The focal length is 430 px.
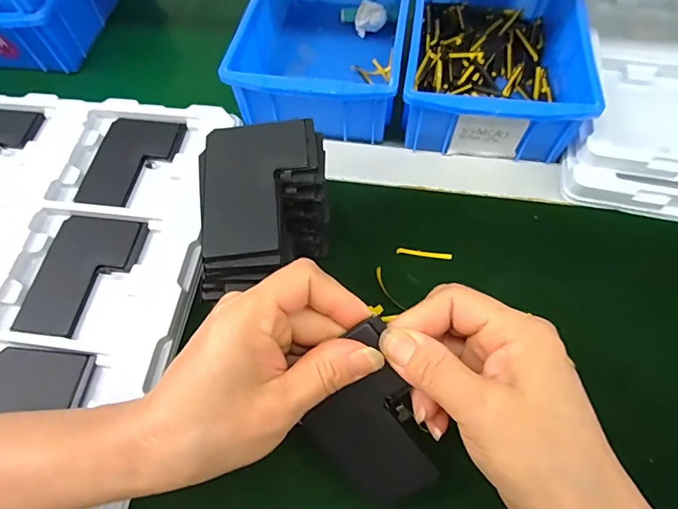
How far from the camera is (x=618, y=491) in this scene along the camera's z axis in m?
0.163

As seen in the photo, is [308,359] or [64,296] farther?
[64,296]

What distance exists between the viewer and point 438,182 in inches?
13.54

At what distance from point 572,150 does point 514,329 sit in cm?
21.4

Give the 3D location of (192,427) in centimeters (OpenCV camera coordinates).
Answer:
(-6.1, 7.2, 17.7)

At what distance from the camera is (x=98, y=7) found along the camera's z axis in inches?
16.72

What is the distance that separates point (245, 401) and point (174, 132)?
26.4 centimetres

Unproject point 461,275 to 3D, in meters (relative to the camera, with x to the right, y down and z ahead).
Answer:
(0.085, 0.015, 0.303)

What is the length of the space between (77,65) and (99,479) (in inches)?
15.85

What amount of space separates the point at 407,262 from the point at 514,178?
11.6 cm

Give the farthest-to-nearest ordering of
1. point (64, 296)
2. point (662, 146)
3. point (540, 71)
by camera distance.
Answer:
1. point (540, 71)
2. point (662, 146)
3. point (64, 296)

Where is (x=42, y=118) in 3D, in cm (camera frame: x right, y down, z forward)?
(-26.2, -12.0, 37.0)

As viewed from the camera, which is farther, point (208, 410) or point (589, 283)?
point (589, 283)

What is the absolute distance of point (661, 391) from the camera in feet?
0.886

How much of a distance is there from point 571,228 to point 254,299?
24.7 cm

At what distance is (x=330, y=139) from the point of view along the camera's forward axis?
36.0 centimetres

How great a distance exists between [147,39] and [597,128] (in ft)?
1.506

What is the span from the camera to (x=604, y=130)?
1.053 feet

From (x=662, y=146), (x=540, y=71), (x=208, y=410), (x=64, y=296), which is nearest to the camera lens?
(x=208, y=410)

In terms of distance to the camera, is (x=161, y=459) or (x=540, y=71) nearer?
(x=161, y=459)

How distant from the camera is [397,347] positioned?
19.8cm

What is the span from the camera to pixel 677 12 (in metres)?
0.406

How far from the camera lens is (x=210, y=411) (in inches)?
6.97
